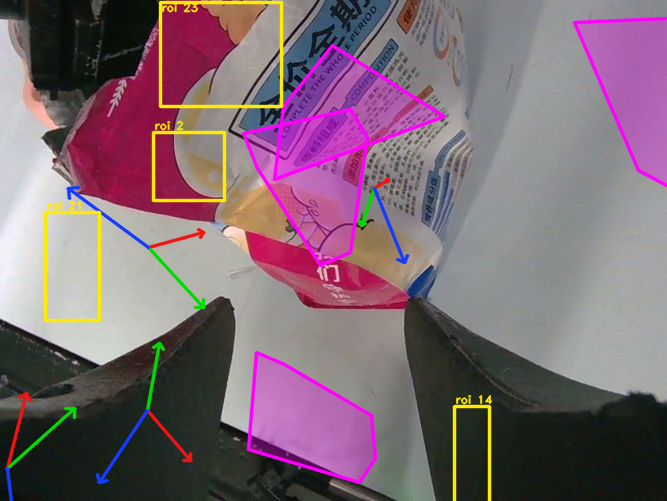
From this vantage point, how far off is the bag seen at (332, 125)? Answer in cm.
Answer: The camera is 20.5 cm from the bag seen at (332, 125).
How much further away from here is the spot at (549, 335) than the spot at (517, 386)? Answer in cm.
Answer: About 30.0 cm.
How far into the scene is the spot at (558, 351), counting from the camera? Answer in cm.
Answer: I'd estimate 37.3 cm.
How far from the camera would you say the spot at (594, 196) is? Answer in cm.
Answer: Around 38.0 cm.
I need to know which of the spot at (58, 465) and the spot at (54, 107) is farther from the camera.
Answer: The spot at (54, 107), it's more distant.
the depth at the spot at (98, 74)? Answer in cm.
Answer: Close to 19.8 cm.
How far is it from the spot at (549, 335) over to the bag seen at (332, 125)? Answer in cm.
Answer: Looks like 27.8 cm.
